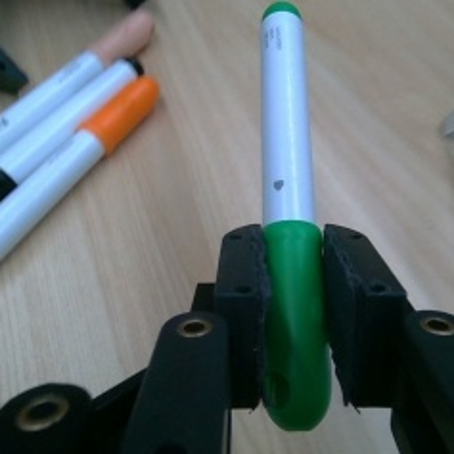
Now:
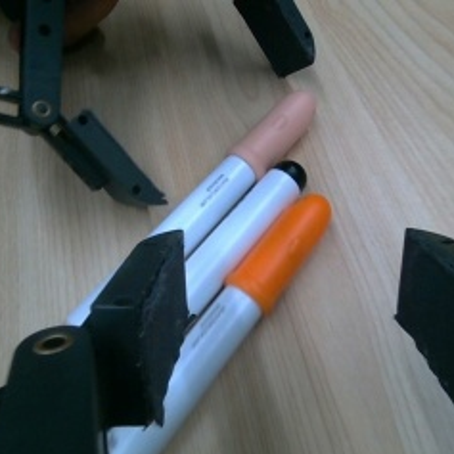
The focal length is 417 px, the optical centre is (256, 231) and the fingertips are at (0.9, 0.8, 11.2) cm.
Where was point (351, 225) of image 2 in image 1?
[179, 104]
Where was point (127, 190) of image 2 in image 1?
out of view
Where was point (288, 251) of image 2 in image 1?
[125, 107]
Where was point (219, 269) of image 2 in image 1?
[73, 121]
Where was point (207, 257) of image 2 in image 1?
[64, 113]
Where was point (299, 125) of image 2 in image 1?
[141, 34]
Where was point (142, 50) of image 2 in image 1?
out of view
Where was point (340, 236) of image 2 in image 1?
[170, 110]
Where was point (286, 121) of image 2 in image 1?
[129, 29]
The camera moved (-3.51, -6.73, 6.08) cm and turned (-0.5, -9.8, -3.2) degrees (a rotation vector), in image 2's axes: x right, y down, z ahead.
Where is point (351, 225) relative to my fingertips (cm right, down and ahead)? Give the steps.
In image 1: (179, 104)
Lens distortion: small
Corrected for the turn = (179, 104) rotated by (0.5, 9.8, 3.2) degrees = (258, 100)
Disparity in y = 100 − 225 = -125 px
Pixels from centre = 100 − 231 = -131 px
Depth = (focal length × move down − pixels from centre × move ahead) / disparity = (417 × (-6.73) − (-131) × 6.08) / (-125) = (-2806.41 − (-796.48)) / (-125) = -2009.93 / (-125) = 16.1 cm
Right of the camera = (x − centre x) × depth / focal length = (351 − 256) × 16.1 / 417 = 3.7 cm
Down from the camera = (y − centre y) × depth / focal length = (225 − 231) × 16.1 / 417 = -0.2 cm
Offset = (right, down, depth) − fingertips = (3.7, -0.2, 16.1) − (0.9, 0.8, 11.2) = (2.8, -1.0, 4.9) cm
Between the fingers? no
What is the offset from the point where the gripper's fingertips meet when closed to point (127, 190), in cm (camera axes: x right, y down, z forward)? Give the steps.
In image 1: out of view, so can't triangulate
Estimated depth ≈ 13.8 cm
Right of the camera = (x − centre x) × depth / focal length = (127 − 256) × 13.8 / 417 = -4.3 cm
Down from the camera = (y − centre y) × depth / focal length = (190 − 231) × 13.8 / 417 = -1.4 cm
Offset = (right, down, depth) − fingertips = (-4.3, -1.4, 13.8) − (0.9, 0.8, 11.2) = (-5.2, -2.2, 2.6) cm
Between the fingers? no
